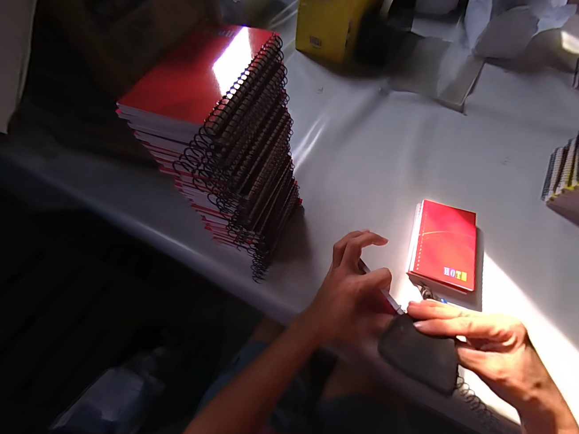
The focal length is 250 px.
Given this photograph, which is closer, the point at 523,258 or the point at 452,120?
the point at 523,258

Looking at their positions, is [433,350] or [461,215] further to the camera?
[461,215]

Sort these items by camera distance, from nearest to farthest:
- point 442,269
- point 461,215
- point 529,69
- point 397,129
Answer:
point 442,269 < point 461,215 < point 397,129 < point 529,69

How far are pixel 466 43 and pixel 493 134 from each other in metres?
0.337

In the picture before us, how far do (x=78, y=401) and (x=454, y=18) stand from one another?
144.8 centimetres

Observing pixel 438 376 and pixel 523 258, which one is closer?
pixel 438 376

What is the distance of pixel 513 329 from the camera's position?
223mm

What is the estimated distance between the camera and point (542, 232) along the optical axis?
40.4 centimetres

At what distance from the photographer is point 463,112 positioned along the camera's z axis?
54.1cm

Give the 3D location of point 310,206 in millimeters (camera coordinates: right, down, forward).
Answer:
(36, -18, 442)

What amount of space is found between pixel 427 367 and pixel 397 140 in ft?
1.383

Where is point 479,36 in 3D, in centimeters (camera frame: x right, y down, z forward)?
(45.4, -43.1, 59.6)

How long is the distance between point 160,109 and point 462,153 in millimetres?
516

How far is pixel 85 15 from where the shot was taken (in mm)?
268

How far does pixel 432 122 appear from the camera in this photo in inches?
20.54

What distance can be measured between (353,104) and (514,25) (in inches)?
15.41

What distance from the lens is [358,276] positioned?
0.290m

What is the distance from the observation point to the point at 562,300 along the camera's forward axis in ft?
1.173

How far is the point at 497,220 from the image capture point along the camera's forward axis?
0.413 metres

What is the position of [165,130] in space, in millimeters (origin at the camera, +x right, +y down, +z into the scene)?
(-105, -73, 213)

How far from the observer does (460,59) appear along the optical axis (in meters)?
0.669

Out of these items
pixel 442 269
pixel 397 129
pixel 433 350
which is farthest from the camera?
pixel 397 129

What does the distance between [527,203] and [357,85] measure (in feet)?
1.369
